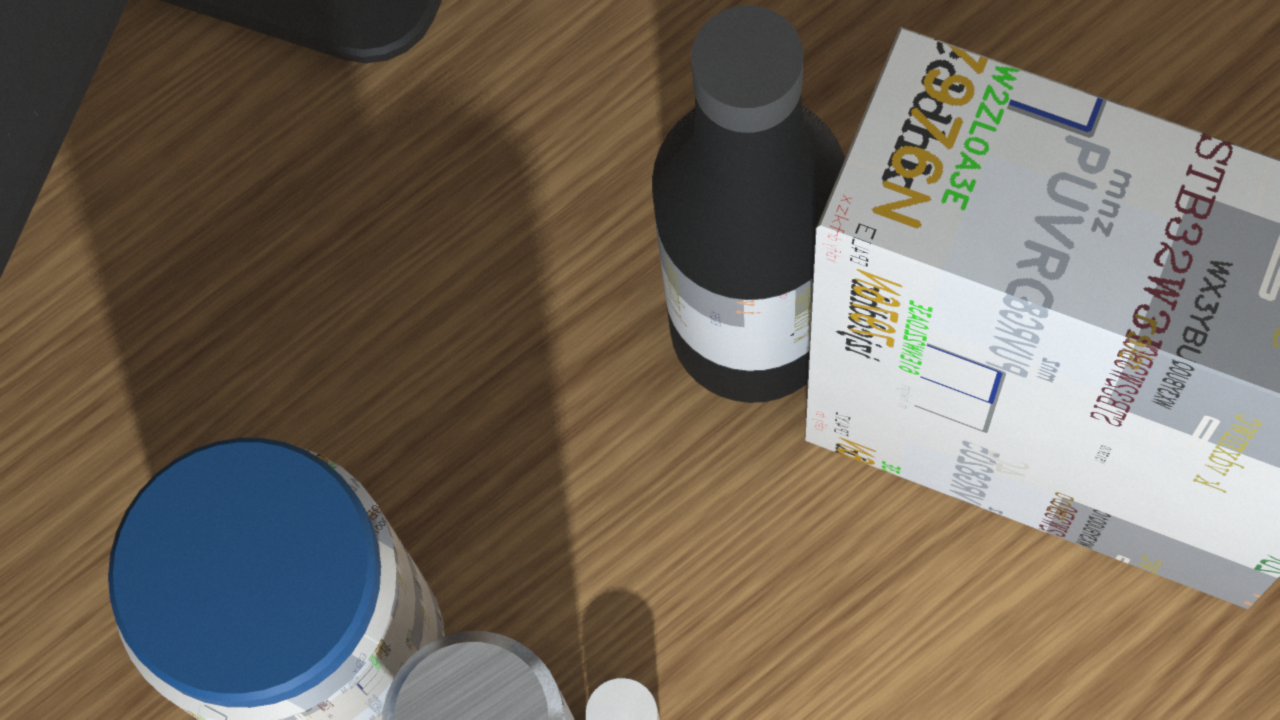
Checking: how far is the jar at (266, 587) from my camera right now? Answer in a sentence. Its depth is about 71.0 cm.
Work out how far the surface at (265, 177) is from the camera's viewpoint. Answer in a sentence. It's 90.2 cm away.
Compare the depth of the surface at (451, 660) and the surface at (395, 49); which is closer to the camera? Answer in a sentence. The surface at (451, 660) sits closer.
For this image, determine the depth of the bottle at (744, 209). Tell me briefly. 71.1 cm or so.
Please tell me the depth of the surface at (494, 706) as seen from the camera. Answer in a sentence. Its depth is about 70.5 cm.
